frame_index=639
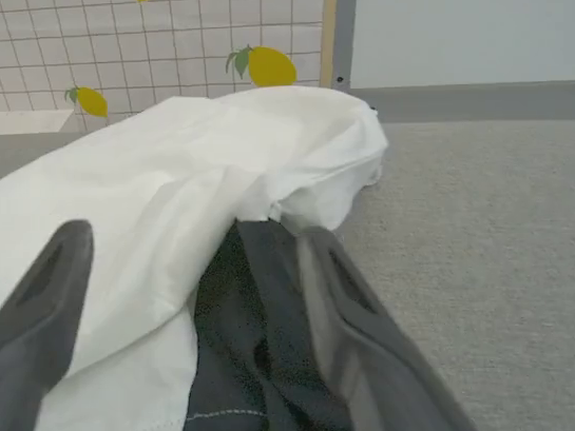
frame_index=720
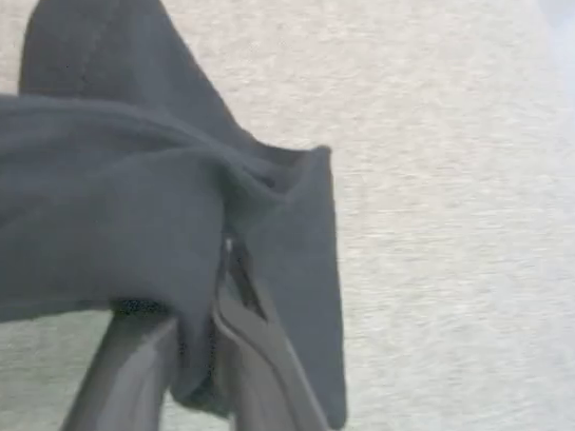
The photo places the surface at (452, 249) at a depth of 224 mm.
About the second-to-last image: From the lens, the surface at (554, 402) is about 227 mm away.
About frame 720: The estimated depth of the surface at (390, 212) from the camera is 213 mm.
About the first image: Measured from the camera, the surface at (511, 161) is 374 mm away.
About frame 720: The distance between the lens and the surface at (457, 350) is 209 mm.
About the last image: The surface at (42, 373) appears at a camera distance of 130 mm.
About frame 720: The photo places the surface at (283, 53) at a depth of 211 mm.
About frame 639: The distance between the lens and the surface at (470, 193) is 342 mm.
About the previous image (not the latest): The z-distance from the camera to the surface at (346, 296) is 94 mm.
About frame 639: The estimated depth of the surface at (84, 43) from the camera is 840 mm.
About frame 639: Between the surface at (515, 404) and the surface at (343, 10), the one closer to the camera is the surface at (515, 404).
